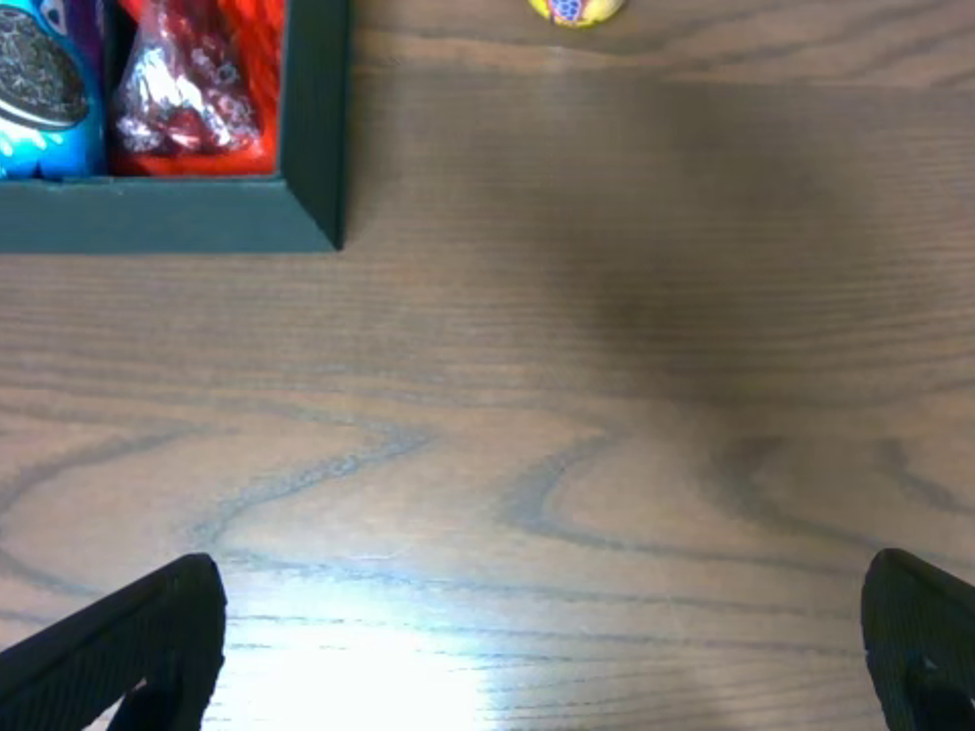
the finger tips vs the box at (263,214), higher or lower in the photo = lower
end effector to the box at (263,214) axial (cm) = 18.8
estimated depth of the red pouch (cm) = 27.5
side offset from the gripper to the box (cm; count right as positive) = -10.8
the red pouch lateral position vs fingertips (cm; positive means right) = -14.4
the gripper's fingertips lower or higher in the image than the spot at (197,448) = lower
